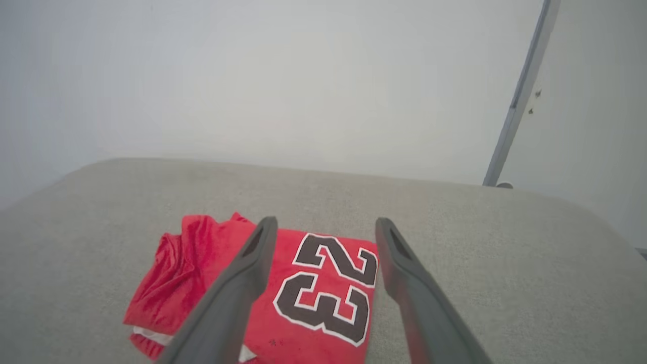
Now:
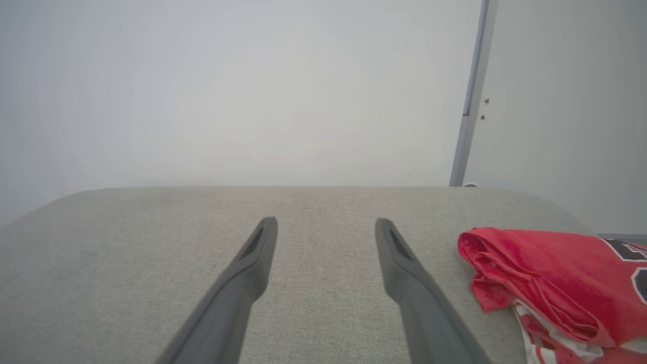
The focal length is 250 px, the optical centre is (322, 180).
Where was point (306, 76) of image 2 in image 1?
[339, 54]
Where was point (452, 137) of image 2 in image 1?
[493, 131]
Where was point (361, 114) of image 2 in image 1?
[395, 98]
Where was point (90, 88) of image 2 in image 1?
[121, 56]
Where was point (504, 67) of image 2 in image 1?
[563, 58]
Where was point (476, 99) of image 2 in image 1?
[526, 92]
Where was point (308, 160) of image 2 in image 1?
[334, 143]
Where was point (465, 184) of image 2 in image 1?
[499, 182]
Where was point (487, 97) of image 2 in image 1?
[538, 90]
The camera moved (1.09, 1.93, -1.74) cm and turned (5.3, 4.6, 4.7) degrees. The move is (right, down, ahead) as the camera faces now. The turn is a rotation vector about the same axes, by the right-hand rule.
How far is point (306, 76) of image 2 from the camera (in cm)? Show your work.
Match in image 1: (339, 54)
Lens distortion: small
With the camera's turn undone = (339, 54) rotated by (-5.3, -4.6, -4.7) degrees = (310, 82)
Shift in y = 82 - 76 = 6 px, too small to triangulate
Estimated depth ≈ 56.5 cm
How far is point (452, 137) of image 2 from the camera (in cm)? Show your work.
Match in image 1: (493, 131)
Lens distortion: small
With the camera's turn undone = (493, 131) rotated by (-5.3, -4.6, -4.7) degrees = (459, 144)
Shift in x = 459 - 452 = 7 px, too small to triangulate
Estimated depth ≈ 59.5 cm
